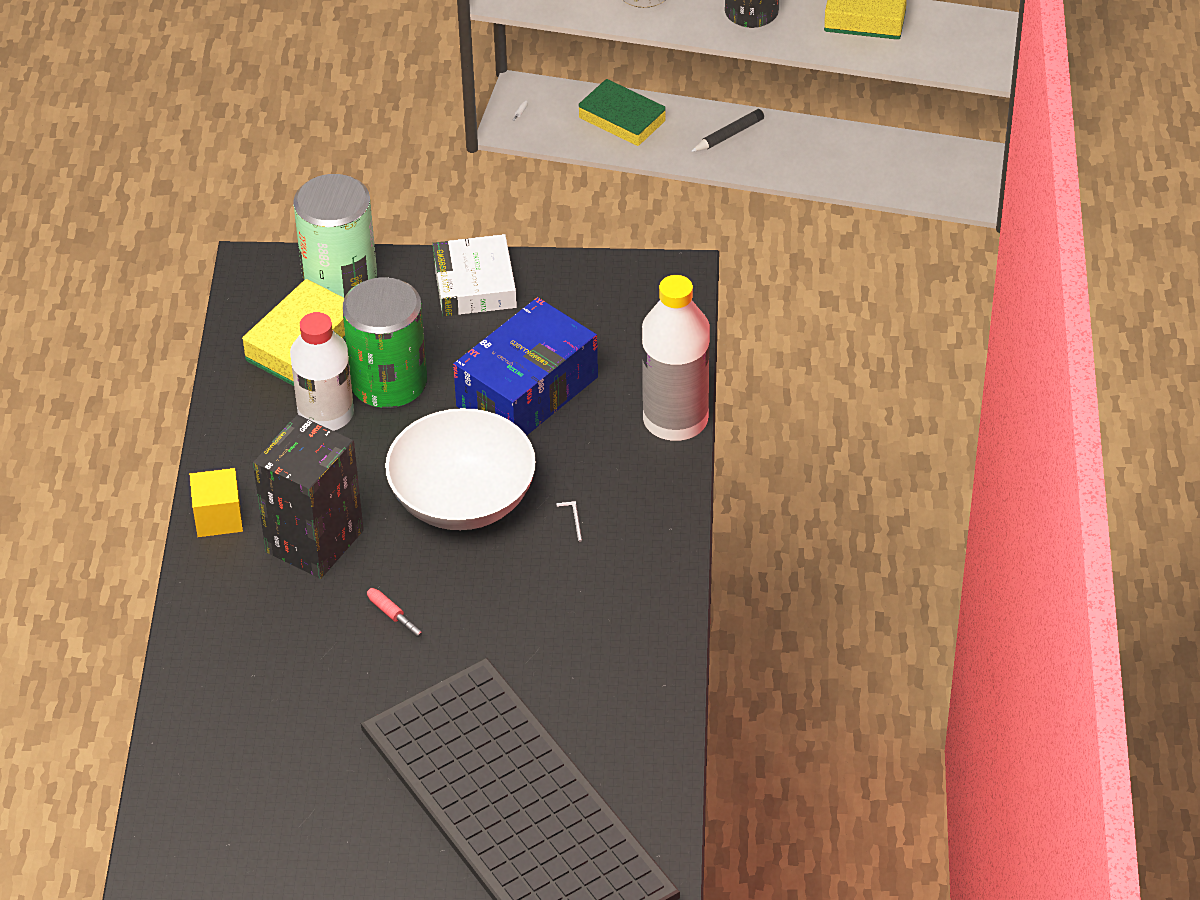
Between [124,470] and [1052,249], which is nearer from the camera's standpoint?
[1052,249]

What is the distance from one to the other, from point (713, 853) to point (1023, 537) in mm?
968

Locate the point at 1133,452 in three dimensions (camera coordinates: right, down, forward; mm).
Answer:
(689, 3, 4100)

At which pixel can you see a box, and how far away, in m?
(528,366), 2.981 m

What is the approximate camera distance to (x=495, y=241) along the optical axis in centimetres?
314.6

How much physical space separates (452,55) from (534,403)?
1755mm

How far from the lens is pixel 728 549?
4000mm

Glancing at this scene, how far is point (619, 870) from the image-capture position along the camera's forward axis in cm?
264.8

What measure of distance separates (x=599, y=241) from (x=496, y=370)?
4.659 feet

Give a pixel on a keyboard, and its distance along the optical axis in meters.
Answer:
(511, 795), 2.705 meters

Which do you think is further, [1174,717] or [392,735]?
[1174,717]

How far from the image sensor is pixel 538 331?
3.012 meters

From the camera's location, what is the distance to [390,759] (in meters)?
2.734

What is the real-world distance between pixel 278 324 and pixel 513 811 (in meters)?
0.615

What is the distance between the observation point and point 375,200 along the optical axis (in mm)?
4442

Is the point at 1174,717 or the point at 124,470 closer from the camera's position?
the point at 1174,717

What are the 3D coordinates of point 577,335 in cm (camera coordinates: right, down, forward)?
(-2.1, -10.9, 300.8)

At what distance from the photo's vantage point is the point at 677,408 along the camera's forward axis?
9.724 feet

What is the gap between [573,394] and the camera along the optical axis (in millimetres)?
3033
